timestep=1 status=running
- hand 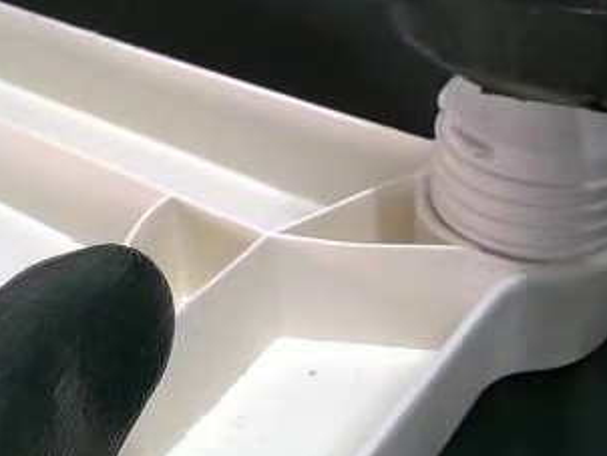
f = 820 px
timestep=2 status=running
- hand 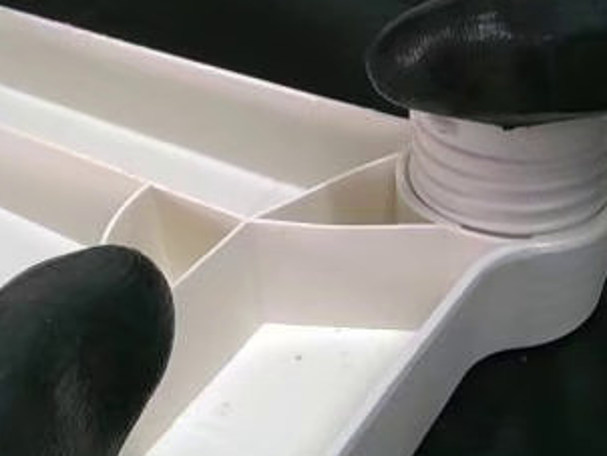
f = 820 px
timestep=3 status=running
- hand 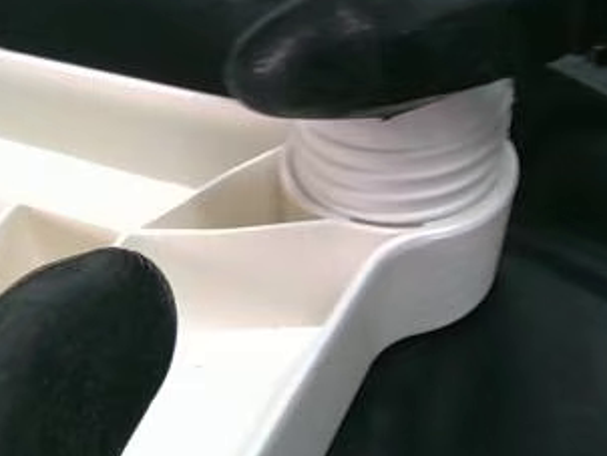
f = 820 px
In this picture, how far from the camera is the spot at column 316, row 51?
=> 135 mm
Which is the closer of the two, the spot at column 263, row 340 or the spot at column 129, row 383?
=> The spot at column 129, row 383
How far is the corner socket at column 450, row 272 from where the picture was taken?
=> 185 mm
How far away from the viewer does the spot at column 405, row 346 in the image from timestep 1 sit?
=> 172 mm
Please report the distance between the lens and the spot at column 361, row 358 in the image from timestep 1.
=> 172 mm
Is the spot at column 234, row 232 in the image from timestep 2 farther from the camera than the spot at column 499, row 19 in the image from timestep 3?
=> Yes
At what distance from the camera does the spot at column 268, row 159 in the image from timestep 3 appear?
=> 191 mm
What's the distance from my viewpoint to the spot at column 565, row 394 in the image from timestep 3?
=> 188 mm
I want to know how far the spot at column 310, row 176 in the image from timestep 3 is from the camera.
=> 180 mm
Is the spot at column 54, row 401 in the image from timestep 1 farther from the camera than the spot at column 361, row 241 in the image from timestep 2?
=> No
